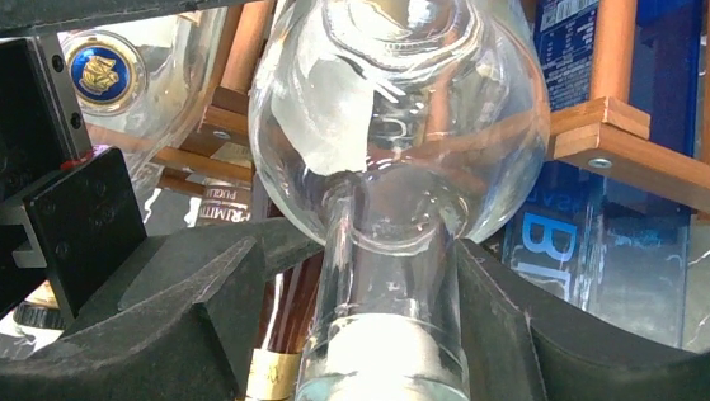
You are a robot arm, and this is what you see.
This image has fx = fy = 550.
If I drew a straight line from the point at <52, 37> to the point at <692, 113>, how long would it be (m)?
0.266 m
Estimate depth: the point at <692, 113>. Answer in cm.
24.9 cm
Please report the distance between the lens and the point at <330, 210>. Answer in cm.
14.2 cm
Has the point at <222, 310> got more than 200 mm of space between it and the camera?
no
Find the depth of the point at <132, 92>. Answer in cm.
24.5 cm
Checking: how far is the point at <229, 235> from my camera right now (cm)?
19.9 cm
